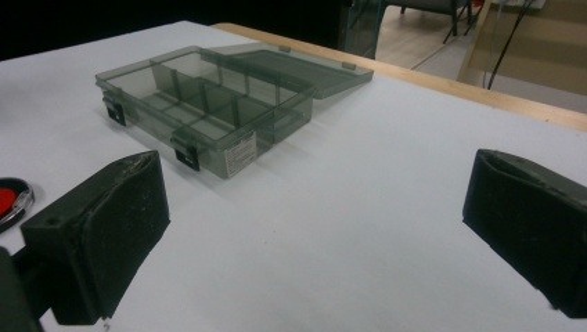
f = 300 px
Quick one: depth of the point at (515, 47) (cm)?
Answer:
The distance between the lens and the point at (515, 47) is 121.0 centimeters.
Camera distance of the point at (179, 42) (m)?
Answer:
In camera coordinates, the point at (179, 42) has a depth of 0.547 meters.
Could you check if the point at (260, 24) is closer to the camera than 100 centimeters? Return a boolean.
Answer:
false
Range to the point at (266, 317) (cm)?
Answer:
Seen from the camera, the point at (266, 317) lies at a depth of 16.4 centimeters.
